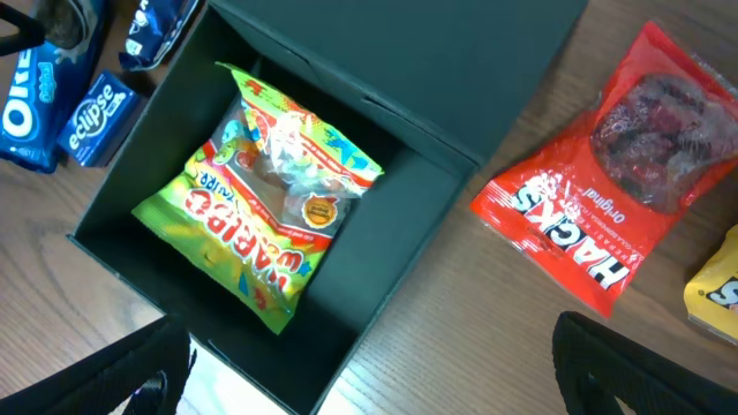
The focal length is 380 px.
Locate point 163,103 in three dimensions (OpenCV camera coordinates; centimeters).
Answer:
(-13.3, -6.7, 24.4)

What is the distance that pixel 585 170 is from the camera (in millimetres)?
240

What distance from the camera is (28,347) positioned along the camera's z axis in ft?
1.120

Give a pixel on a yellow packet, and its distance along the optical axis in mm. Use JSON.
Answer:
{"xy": [717, 289], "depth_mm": 235}

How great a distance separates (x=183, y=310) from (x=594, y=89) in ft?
1.058

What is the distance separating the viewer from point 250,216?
0.272 meters

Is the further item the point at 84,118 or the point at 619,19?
the point at 84,118

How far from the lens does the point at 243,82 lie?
27.3 centimetres

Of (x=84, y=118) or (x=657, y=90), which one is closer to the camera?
(x=657, y=90)

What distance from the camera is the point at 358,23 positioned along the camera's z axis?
0.226m

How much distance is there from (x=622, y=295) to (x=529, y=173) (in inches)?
4.36

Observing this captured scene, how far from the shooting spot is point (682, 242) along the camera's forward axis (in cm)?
25.7

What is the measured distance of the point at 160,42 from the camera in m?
0.308

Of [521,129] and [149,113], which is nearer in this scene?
[149,113]

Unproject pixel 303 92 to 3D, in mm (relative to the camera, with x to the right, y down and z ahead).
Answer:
(-50, -91, 301)

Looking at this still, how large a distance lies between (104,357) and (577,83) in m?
0.309

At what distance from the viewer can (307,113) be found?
0.855 feet

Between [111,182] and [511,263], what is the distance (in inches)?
11.13
